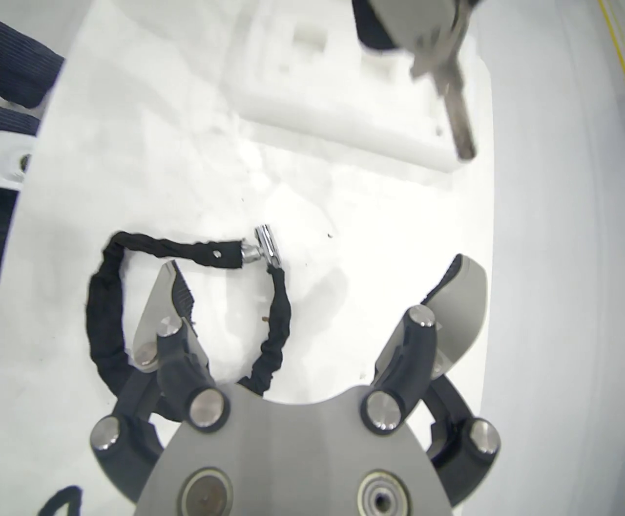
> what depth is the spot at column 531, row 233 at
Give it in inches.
Maybe 17.1 in.
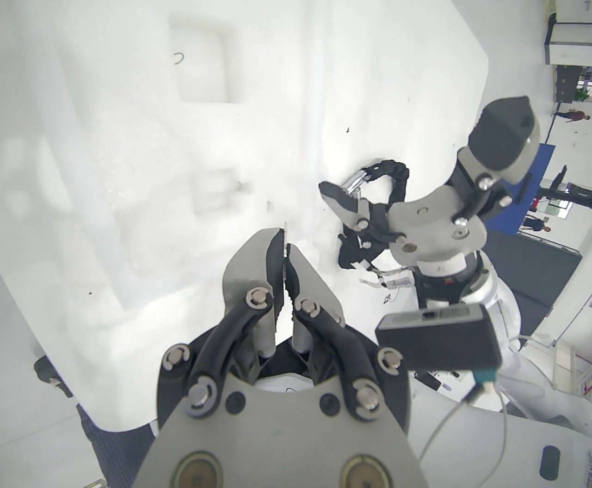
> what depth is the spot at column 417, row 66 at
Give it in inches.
Maybe 13.6 in.
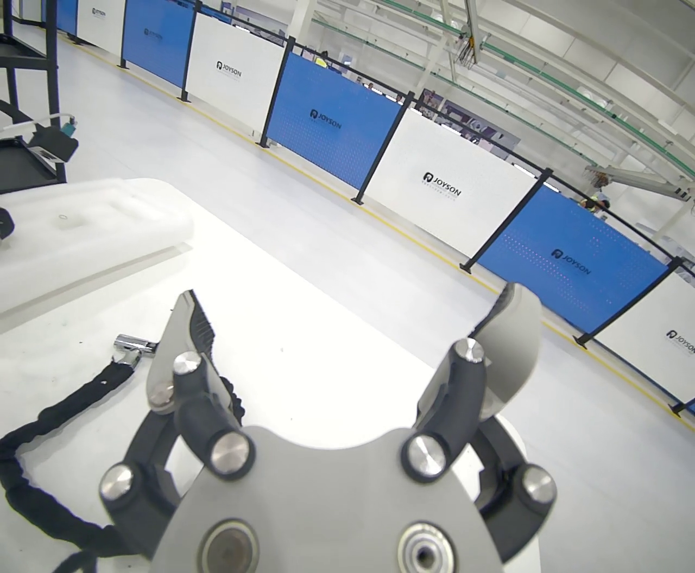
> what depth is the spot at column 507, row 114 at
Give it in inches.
Maybe 162.2 in.
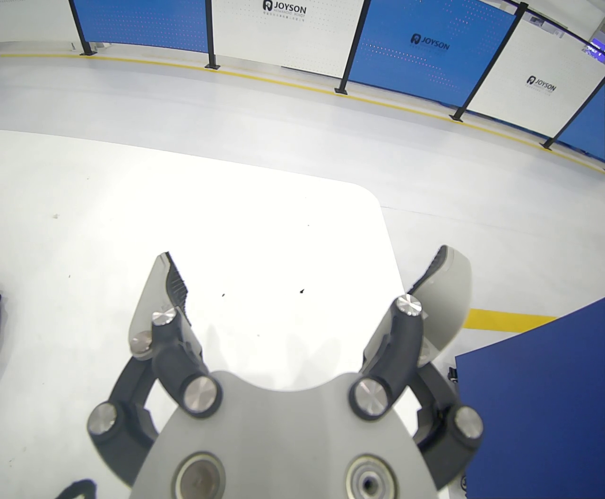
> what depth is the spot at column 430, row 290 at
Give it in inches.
Maybe 3.5 in.
